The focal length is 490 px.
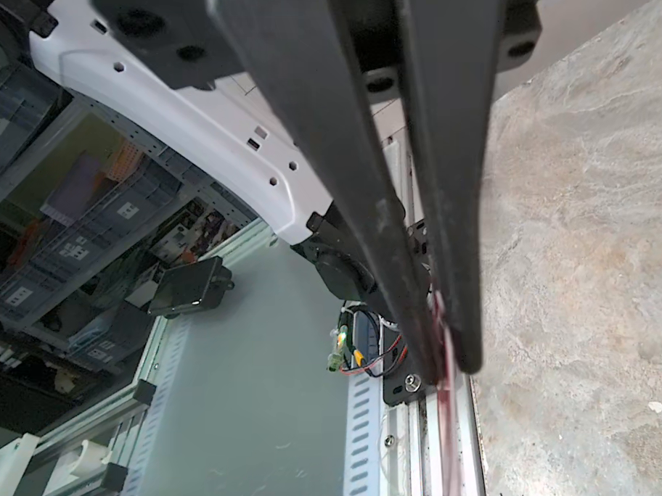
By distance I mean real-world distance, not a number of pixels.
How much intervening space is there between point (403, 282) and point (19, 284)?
10.118 feet

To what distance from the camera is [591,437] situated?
0.293 m

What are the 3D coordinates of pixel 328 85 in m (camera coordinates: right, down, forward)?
(0.001, -0.025, 0.083)

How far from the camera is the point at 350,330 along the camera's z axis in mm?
503

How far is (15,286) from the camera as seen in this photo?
280.6 centimetres

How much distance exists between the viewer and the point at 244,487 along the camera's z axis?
1.693ft

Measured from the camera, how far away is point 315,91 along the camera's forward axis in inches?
3.30

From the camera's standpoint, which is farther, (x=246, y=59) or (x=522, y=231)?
(x=522, y=231)

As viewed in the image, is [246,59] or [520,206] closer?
[246,59]

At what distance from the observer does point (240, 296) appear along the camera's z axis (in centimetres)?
76.0

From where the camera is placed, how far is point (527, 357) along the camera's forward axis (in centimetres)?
36.2

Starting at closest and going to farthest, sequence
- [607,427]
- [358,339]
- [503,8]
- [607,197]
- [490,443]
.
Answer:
[503,8] < [607,427] < [490,443] < [607,197] < [358,339]

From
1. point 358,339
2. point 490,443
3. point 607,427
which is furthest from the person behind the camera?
point 358,339

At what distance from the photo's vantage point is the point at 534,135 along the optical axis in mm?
505

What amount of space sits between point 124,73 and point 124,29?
0.853ft

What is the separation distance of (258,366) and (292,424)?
0.400 feet

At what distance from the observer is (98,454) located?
2.526 ft

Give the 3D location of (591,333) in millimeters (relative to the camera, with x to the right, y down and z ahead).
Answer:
(197, 61, 333)

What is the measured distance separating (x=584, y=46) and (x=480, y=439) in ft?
1.428

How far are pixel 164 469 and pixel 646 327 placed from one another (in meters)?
0.570

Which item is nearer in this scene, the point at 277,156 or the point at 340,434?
the point at 277,156

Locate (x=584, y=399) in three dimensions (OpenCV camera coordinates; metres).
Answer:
(0.179, 0.101, 0.311)

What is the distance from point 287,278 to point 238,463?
0.232 metres
